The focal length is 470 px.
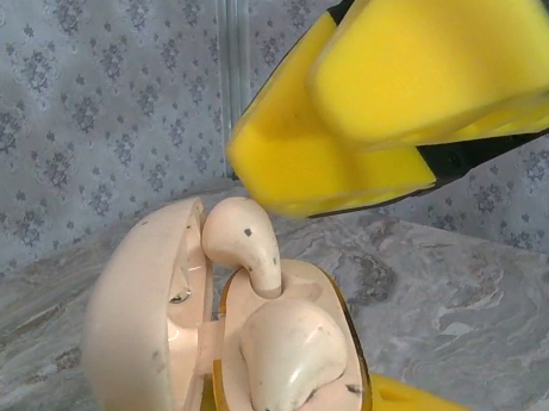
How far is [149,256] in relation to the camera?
73 millimetres

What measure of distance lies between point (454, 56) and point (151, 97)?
73.9cm

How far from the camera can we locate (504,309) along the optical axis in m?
0.508

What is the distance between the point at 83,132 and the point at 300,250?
34.8cm

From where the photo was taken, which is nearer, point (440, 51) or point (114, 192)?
point (440, 51)

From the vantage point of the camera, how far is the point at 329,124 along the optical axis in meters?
0.076

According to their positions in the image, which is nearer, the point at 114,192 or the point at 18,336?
the point at 18,336

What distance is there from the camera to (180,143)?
0.834m

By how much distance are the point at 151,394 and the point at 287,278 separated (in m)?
0.034

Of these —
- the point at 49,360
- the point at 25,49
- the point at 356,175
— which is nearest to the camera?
the point at 356,175

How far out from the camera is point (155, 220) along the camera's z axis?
0.082m

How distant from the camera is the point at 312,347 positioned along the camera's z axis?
2.60 inches

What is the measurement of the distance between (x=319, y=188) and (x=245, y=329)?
4.5cm

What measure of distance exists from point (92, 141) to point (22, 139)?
10.3cm

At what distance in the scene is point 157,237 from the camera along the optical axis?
7.7 centimetres

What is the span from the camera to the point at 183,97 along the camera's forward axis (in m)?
0.818

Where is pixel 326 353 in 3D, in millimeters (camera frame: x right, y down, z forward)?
(8, 21, 67)

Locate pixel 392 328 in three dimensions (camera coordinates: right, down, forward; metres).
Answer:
(0.123, 0.128, 0.479)

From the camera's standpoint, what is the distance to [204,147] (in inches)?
34.96

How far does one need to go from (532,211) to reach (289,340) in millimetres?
729

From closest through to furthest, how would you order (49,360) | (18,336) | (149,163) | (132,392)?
(132,392), (49,360), (18,336), (149,163)

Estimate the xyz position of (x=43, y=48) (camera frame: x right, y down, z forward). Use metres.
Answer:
(-0.290, -0.197, 0.598)
